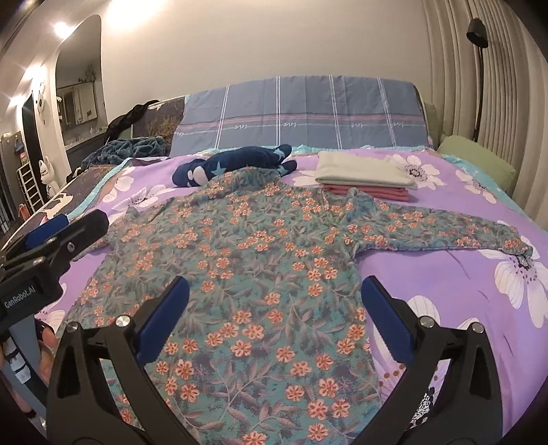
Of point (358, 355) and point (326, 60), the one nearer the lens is point (358, 355).
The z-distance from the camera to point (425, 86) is 1017 mm.
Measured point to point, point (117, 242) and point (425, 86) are 1877 mm apart.
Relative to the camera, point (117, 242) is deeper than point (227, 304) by 96 mm.
